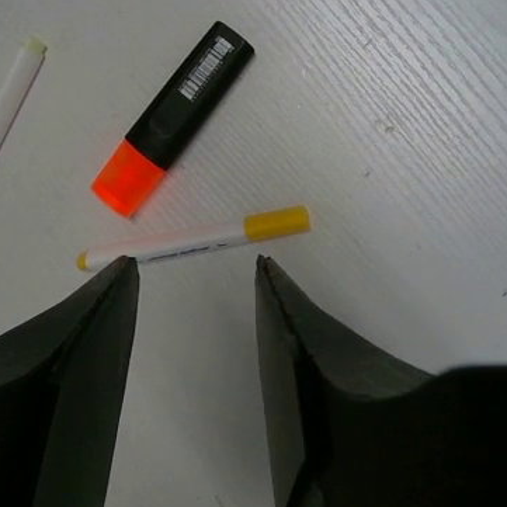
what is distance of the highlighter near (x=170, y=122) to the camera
267 millimetres
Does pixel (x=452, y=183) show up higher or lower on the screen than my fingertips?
higher
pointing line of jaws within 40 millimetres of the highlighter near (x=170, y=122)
no
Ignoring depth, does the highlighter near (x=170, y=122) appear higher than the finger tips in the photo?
yes
